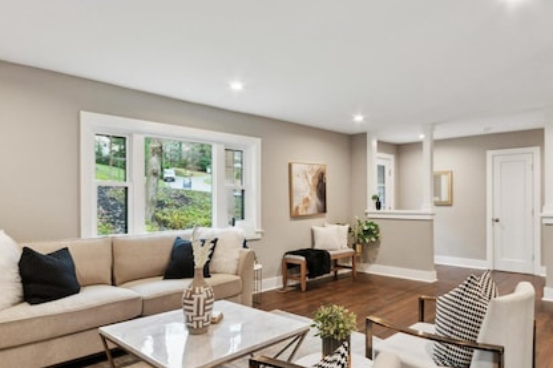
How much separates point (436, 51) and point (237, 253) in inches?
104

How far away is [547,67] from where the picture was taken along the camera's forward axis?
10.6 feet

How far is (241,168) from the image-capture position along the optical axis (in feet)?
17.8

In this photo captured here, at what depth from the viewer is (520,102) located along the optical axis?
14.6ft

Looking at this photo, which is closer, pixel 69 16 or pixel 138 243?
pixel 69 16

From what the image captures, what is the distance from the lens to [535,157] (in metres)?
6.08

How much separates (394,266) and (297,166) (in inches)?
89.9

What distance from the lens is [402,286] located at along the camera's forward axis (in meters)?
5.34

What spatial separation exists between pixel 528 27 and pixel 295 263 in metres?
3.85

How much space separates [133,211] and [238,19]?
250cm

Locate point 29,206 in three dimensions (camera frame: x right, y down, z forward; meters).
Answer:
(-2.11, 0.20, 3.53)

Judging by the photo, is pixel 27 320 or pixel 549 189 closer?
pixel 27 320

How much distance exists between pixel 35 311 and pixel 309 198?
13.1 ft

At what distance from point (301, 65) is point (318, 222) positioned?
3.27m

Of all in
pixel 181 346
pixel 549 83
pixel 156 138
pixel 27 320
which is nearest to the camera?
pixel 181 346

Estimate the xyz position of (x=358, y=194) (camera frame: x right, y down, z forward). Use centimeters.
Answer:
(147, 20, 673)

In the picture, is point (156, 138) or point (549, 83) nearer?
point (549, 83)

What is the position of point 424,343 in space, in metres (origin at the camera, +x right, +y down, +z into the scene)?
(0.85, 0.91, 2.10)

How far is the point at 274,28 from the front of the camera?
8.80ft

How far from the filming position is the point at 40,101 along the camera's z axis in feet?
11.9

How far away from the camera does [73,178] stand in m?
3.79

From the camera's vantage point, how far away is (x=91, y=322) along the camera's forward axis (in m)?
2.87

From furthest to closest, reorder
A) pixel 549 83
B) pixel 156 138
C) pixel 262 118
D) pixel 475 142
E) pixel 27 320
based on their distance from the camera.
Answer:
pixel 475 142 > pixel 262 118 > pixel 156 138 > pixel 549 83 > pixel 27 320
